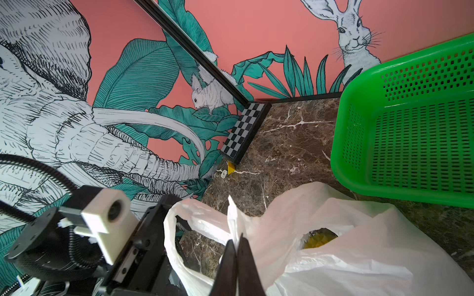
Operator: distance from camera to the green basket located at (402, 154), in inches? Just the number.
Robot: 13.2
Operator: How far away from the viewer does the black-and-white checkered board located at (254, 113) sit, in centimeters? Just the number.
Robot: 73.2
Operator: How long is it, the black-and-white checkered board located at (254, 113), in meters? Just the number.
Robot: 0.261
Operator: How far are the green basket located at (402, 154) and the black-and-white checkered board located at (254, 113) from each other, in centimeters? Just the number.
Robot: 49.8
